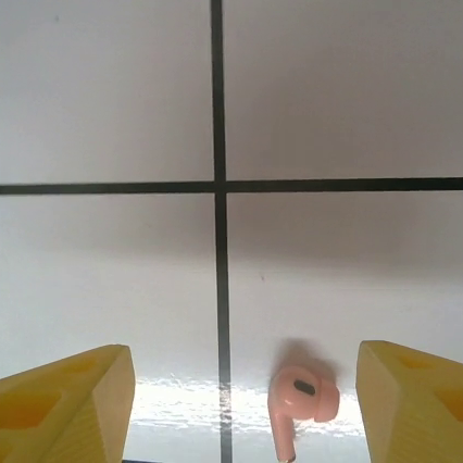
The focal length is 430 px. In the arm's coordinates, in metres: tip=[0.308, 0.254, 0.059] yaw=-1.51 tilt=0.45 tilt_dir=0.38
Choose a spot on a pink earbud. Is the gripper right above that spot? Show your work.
Pink earbud: at (302, 395)
Where the gripper would land: (266, 304)
Offset right in the image ≈ 0.012 m
Offset up in the image ≈ -0.025 m
Image right, in the arm's axes = (cos(yaw), sin(yaw)) = (cos(-1.51), sin(-1.51)) = (0.061, -0.998)
Image up, in the arm's axes = (-sin(yaw), cos(yaw)) = (0.998, 0.061)
Move = offset right · image right + offset up · image up = 0.012 · (0.061, -0.998) + (-0.025) · (0.998, 0.061) = (-0.024, -0.014) m
Target = tip + move = (0.308, 0.254) + (-0.024, -0.014) = (0.284, 0.240) m
Distance to move = √((-0.024)² + (-0.014)²) = 0.028 m
Lined up (within 0.02 m)? 0.028 ≥ 0.02, so no
